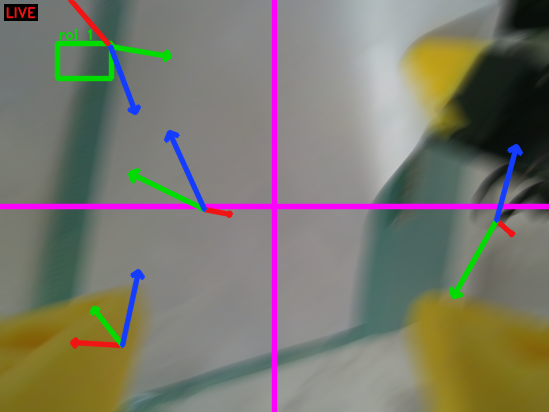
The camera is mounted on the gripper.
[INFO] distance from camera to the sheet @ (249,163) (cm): 16.8
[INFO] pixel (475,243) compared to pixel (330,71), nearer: pixel (330,71)
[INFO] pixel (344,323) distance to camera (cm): 25.8
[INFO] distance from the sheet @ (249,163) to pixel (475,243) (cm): 53.4
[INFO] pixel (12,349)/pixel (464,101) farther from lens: pixel (464,101)
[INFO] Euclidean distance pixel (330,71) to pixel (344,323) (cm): 18.2
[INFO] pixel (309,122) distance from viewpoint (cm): 19.9
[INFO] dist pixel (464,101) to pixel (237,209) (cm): 15.2
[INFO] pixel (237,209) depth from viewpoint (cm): 16.6
